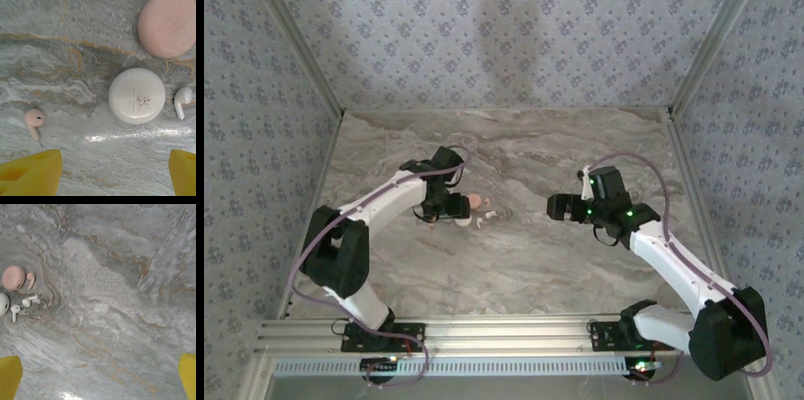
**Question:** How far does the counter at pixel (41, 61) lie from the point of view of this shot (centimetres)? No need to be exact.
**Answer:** 14 centimeters

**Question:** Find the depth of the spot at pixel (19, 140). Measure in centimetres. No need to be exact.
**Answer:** 16 centimeters

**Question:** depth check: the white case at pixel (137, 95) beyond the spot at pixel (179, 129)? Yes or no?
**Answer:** No

